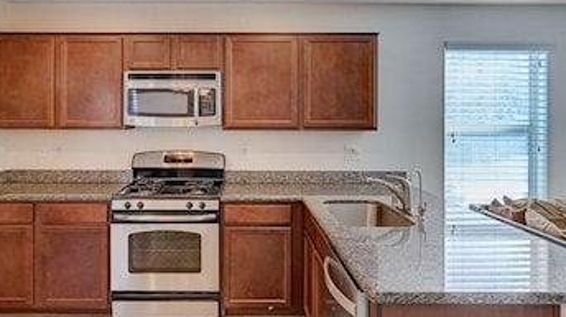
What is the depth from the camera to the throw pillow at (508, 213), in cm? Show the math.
Opposite edges: (487, 205), (525, 221)
Real size across the line of sight ≈ 29.2 cm
Apparent size = √((525 − 487)² + (221 − 205)²) = 41 px
Focal length ≈ 480 px
Distance from the camera = focal length × real size ÷ apparent size = 480 × 29.2 ÷ 41 = 341.9 cm
